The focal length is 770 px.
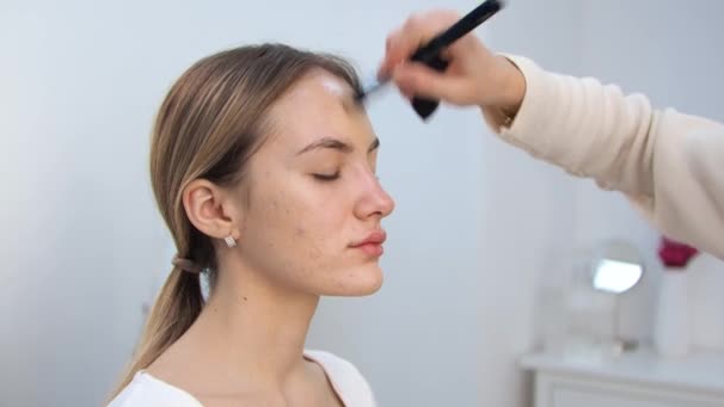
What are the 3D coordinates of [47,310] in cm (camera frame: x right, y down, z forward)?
(-83, 28, 203)

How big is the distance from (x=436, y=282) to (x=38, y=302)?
3.47 ft

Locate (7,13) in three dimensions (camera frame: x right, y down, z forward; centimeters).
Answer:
(-90, -49, 197)

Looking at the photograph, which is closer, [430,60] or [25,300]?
[430,60]

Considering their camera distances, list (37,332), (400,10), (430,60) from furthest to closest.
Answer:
(37,332)
(400,10)
(430,60)

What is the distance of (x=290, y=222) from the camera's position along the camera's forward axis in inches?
35.3

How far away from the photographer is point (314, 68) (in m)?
0.96

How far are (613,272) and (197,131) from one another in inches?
52.0

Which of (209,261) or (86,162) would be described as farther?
(86,162)

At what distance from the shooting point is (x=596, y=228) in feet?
7.05

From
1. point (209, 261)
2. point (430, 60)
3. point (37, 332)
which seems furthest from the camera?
point (37, 332)

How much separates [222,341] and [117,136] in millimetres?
1252

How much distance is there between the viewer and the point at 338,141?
0.91m

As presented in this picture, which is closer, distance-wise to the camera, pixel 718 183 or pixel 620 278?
pixel 718 183

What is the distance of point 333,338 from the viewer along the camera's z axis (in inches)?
72.5

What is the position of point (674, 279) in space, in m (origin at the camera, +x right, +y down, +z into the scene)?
(0.78, 0.19, 1.93)

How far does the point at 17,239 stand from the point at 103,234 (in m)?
0.21

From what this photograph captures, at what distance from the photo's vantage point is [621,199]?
6.95 ft

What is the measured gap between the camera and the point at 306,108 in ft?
3.01

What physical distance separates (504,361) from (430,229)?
1.23ft

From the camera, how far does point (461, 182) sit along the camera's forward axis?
166cm

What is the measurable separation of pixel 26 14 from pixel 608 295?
1653 millimetres

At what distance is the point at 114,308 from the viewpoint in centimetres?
207
